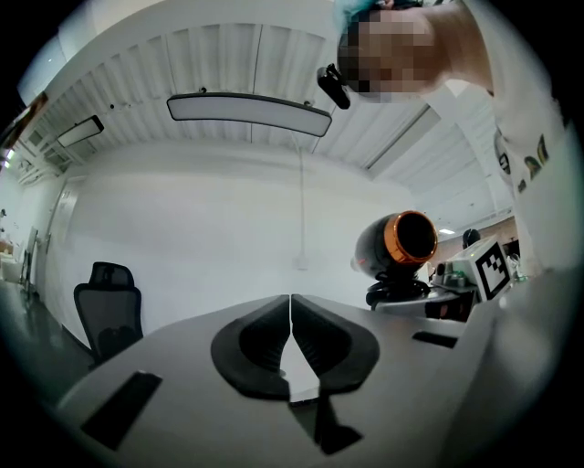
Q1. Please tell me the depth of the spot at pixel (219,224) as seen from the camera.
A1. 107.0 centimeters

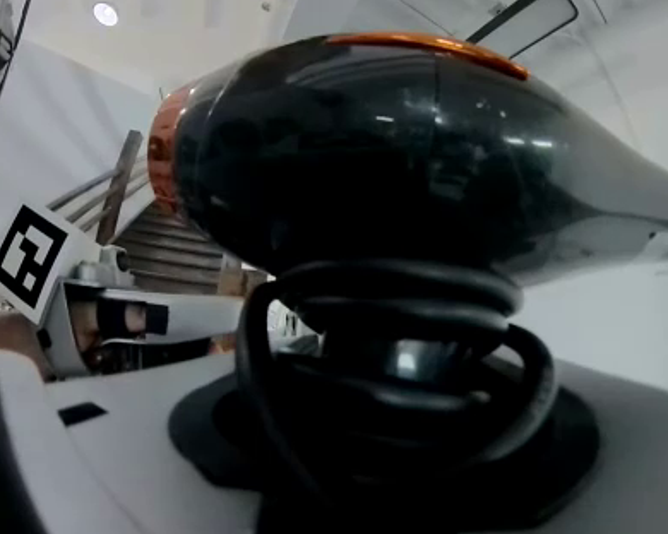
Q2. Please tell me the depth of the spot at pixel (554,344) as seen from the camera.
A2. 99.5 centimeters

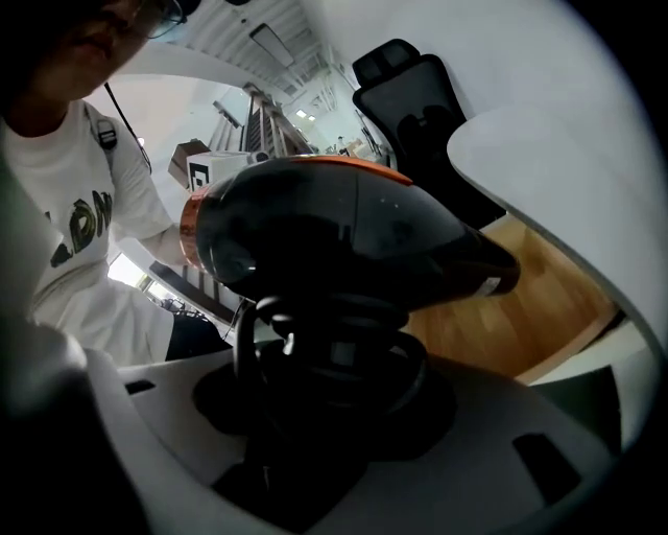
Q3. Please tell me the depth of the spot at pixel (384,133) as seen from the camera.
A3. 75.6 centimeters

